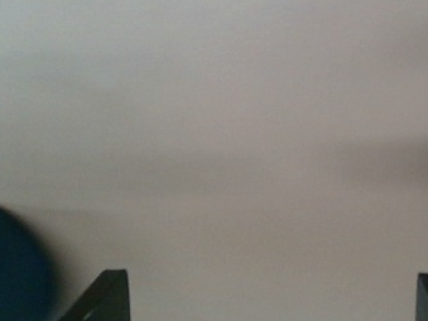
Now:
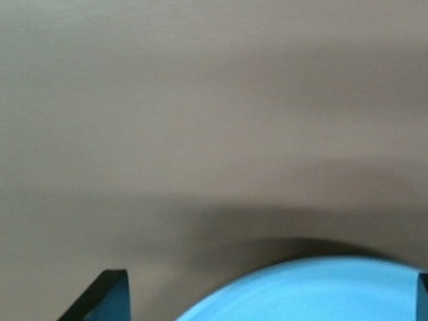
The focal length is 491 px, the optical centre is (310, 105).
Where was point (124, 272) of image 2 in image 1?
on the gripper
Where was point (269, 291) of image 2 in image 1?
out of view
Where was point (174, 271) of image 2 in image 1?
out of view
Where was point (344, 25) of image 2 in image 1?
out of view
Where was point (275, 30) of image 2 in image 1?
out of view
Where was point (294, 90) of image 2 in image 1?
out of view
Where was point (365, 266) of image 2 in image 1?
out of view
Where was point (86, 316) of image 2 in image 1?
on the gripper
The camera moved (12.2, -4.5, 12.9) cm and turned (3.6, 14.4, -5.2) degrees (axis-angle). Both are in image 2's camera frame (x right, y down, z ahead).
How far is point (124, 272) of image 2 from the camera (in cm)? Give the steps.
Same point in image 1: it moves with the camera, so can't triangulate
Depth by eye ≈ 14.7 cm
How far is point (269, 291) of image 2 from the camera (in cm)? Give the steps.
Same point in image 1: out of view, so can't triangulate
Depth by eye ≈ 21.5 cm
